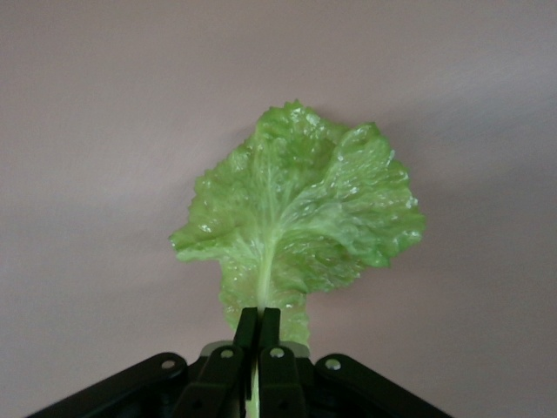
What's the depth of point (18, 109) in this frame, in millimeters? A rough figure will do.
Estimated at 249 millimeters.
Let me know the depth of point (176, 56). [millimeters] A rough figure will do.
It's roughly 236 millimeters from the lens.
Depth to point (171, 178), please. [millimeters] A rough figure will do.
250 millimeters.
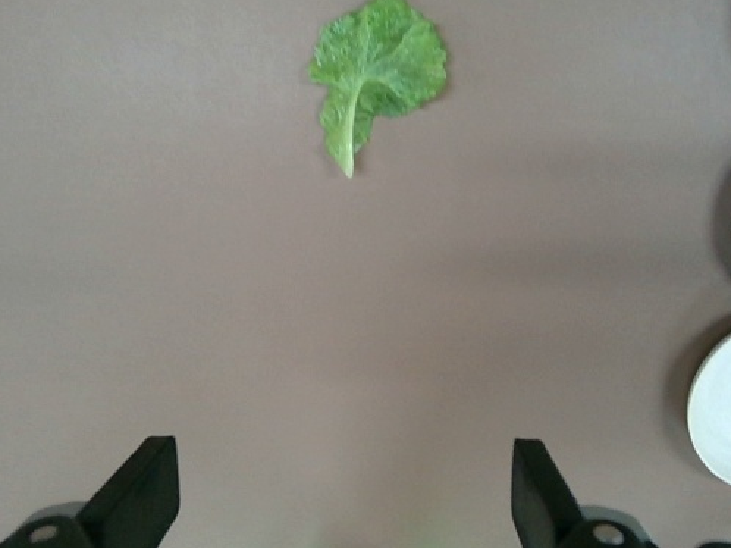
What's the depth of point (526, 35) in this frame, in millimeters? A rough figure will do.
Estimated at 535 millimeters.
Let me know the depth of point (670, 291). [millimeters] A rough figure will do.
It's roughly 600 millimeters from the lens.
Depth to point (285, 130), please. [millimeters] A rough figure will do.
574 millimeters.
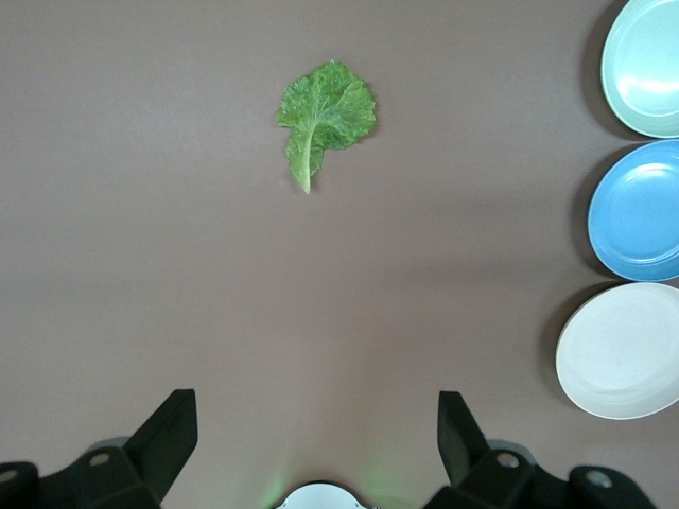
What's the depth of point (591, 484) in this frame, in millimeters? A rough figure will do.
Estimated at 95 millimeters.
Let me know the depth of point (641, 42). [millimeters] A rough figure will do.
It's roughly 522 millimeters from the lens.
Depth to point (599, 310), please. [millimeters] A rough figure will do.
610 millimeters.
